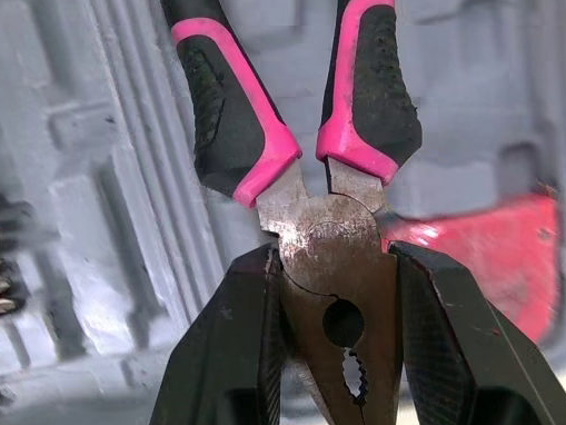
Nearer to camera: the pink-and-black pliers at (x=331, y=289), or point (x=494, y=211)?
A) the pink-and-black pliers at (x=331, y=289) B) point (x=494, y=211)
A)
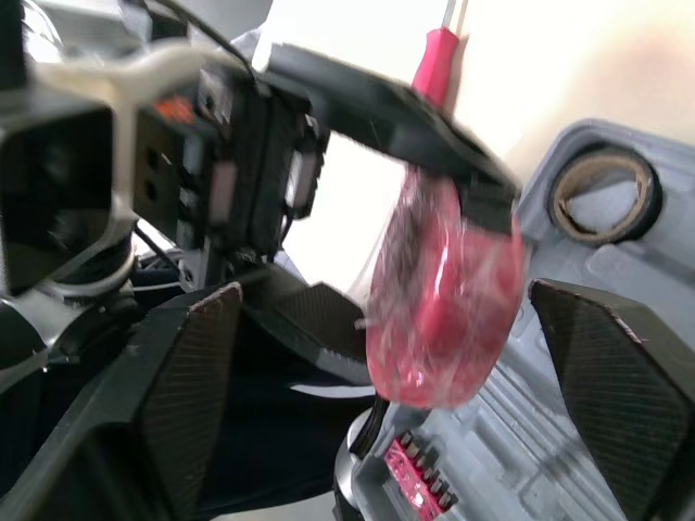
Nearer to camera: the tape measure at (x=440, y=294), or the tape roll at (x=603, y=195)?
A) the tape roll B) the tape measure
B)
